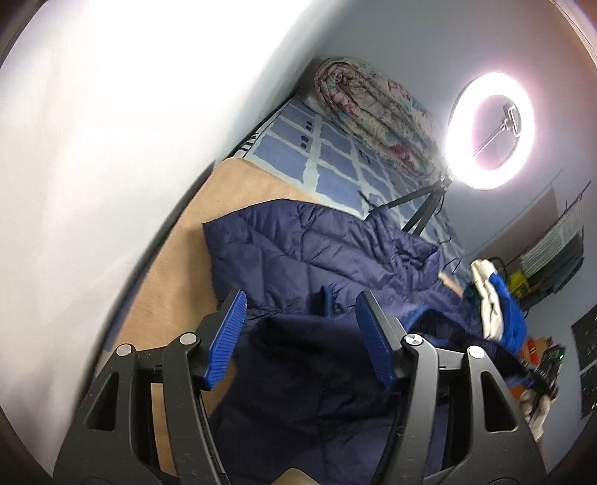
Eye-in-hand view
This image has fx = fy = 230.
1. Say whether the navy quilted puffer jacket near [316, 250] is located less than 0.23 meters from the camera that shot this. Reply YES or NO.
NO
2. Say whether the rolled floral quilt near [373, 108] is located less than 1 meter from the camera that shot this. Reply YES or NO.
YES
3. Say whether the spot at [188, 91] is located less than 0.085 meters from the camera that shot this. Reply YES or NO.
NO
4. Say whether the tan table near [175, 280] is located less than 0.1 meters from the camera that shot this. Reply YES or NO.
NO
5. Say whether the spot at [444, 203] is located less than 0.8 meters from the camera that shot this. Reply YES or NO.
NO
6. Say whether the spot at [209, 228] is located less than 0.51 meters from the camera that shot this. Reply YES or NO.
YES
